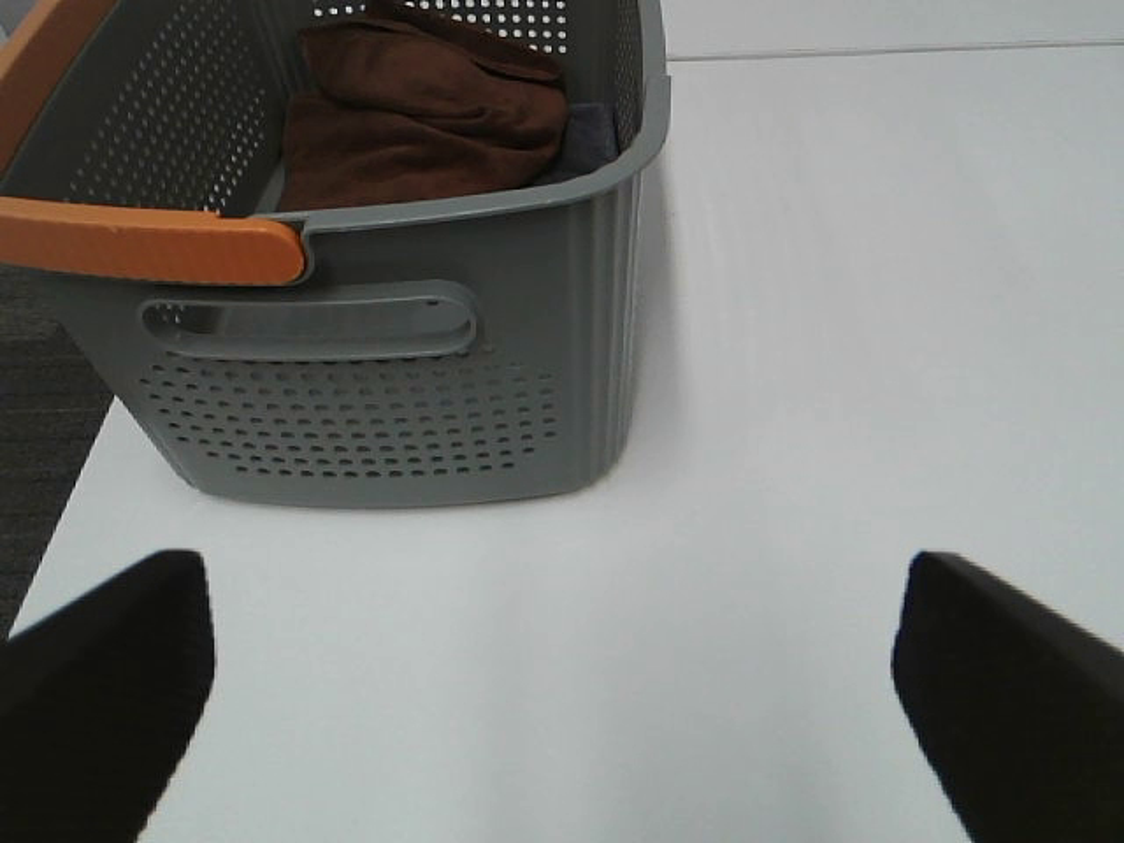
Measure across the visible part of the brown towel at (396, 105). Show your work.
Actual size ≈ 17.9 cm
Endpoints: (288, 105), (568, 105)
Size in the image = 568 - 288 = 280 px
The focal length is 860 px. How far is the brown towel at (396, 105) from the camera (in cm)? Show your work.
Distance = focal length * actual size / size in the image = 860 * 17.9 / 280 = 55.0 cm
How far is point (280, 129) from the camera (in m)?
0.569
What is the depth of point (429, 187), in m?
0.513
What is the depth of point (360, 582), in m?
0.391
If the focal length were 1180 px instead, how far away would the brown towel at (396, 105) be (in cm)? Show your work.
Distance = focal length * actual size / size in the image = 1180 * 17.9 / 280 = 75.4 cm
